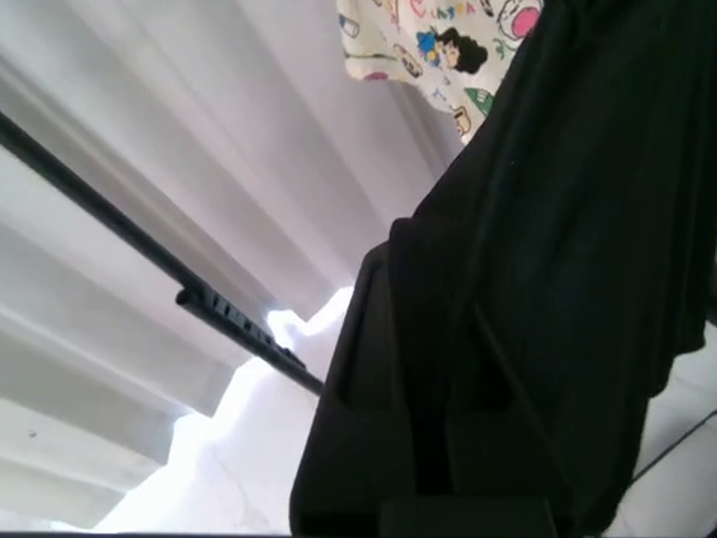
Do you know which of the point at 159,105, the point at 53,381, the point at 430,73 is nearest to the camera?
the point at 430,73

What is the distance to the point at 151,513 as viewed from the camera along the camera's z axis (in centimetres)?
126.4

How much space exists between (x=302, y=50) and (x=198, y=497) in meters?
1.08

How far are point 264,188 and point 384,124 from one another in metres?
0.30

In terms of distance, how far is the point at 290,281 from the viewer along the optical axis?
129.4 cm

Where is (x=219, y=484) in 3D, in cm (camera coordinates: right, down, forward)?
(-35.1, 54.5, 123.9)

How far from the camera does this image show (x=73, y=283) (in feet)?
3.27

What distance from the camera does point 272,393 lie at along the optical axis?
1.31 m

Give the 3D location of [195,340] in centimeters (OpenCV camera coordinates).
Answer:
(-41.3, 18.2, 124.8)

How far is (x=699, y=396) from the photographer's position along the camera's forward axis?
3.093 ft

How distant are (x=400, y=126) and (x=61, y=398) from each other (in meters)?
1.02

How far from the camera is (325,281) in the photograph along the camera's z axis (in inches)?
53.14

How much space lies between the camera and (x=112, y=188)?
93.2 cm

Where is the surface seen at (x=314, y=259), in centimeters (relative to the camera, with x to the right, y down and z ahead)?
(-11.2, -2.6, 127.5)

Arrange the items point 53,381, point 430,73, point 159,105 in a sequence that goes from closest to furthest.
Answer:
1. point 430,73
2. point 159,105
3. point 53,381

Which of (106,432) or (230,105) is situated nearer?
(230,105)

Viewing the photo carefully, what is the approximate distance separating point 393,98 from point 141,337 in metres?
0.80

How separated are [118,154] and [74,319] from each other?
15.49 inches

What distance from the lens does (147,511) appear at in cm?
127.2

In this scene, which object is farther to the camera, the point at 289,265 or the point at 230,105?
the point at 289,265

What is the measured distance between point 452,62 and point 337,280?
0.85m

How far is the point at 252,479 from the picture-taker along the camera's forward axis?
1215 mm

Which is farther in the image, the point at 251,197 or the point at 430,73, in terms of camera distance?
the point at 251,197
